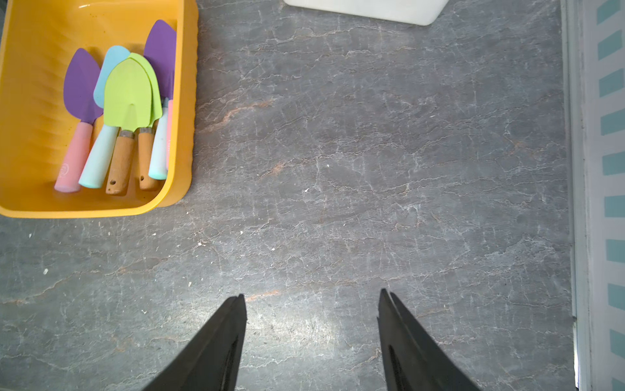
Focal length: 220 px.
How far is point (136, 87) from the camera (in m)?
0.328
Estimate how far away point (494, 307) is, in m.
0.302
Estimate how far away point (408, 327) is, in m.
0.073
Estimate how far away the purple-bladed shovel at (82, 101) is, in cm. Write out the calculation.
Actual span: about 20.8 cm
Opposite edges: (74, 191), (87, 52)
Span in the image = sqrt((87 - 74)^2 + (191 - 52)^2) = 140 px
Distance = focal length * actual span / span in the image = 220 * 20.8 / 140 = 32.7 cm
